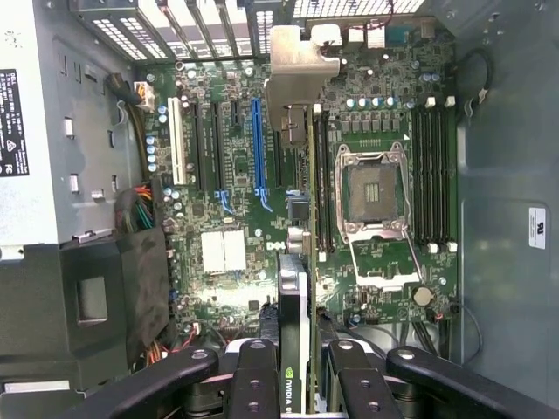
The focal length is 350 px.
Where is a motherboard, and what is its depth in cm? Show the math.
Position in the image: (238, 191)
Edge pixels: (163, 185), (455, 172)
Apparent size = √((455 - 163)² + (185 - 172)²) = 292 px
True size ≈ 30.4 cm
Distance from the camera = focal length · true size / apparent size = 350 · 30.4 / 292 = 36.4 cm
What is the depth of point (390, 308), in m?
0.372
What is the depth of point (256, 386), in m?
0.082
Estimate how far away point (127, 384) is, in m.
0.083
